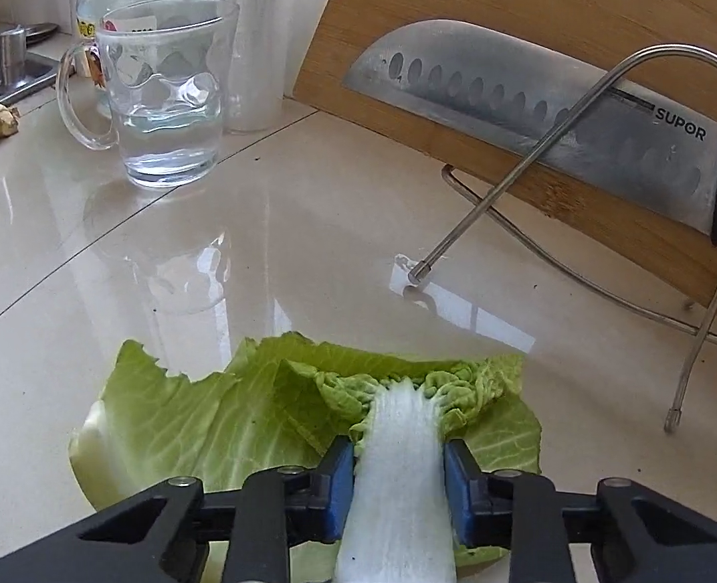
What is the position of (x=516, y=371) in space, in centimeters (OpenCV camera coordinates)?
(5.3, 2.6, 15.9)

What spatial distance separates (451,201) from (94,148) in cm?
22.6

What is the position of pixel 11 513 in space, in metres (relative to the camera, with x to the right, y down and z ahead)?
(-0.129, 0.076, 0.135)

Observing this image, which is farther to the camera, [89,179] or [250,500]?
[89,179]

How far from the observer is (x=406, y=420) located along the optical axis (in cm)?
14.4

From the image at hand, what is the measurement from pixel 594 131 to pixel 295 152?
0.632 feet

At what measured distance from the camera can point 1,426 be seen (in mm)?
157

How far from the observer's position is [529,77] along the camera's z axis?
187mm

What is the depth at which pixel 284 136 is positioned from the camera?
12.98 inches

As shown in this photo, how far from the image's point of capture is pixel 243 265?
9.30 inches

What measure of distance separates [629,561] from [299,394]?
113 millimetres

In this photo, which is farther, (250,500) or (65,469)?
(65,469)

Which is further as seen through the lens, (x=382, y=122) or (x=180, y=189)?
(x=180, y=189)

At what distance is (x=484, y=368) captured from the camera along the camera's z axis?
156mm

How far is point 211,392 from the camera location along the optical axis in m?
0.138

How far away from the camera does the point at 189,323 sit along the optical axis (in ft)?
0.680

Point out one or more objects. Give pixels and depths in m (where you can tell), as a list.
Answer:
- cabbage leaf (397, 478): 0.122 m
- black-handled knife (551, 117): 0.187 m
- glossy beige counter (217, 278): 0.228 m
- wire rack (685, 211)
- glass mug (170, 97)
- bamboo cutting board (651, 10): 0.160 m

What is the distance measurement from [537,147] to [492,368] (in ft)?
0.316
